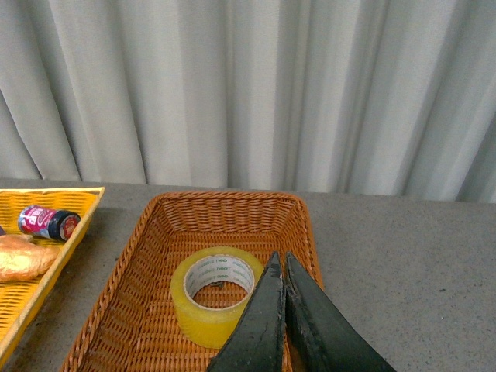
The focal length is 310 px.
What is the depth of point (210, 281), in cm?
40.8
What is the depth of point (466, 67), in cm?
51.7
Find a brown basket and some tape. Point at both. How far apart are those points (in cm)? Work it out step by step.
Brown basket: at (129, 332), depth ~ 33.9 cm
Tape: at (209, 327), depth ~ 31.1 cm
Gap across the image ~ 9.4 cm
Depth gap = 33.9 - 31.1 = 2.8 cm
Distance = sqrt(gap across the image**2 + depth gap**2) = sqrt(9.4**2 + 2.8**2) = 9.8 cm
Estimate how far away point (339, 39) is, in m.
0.497
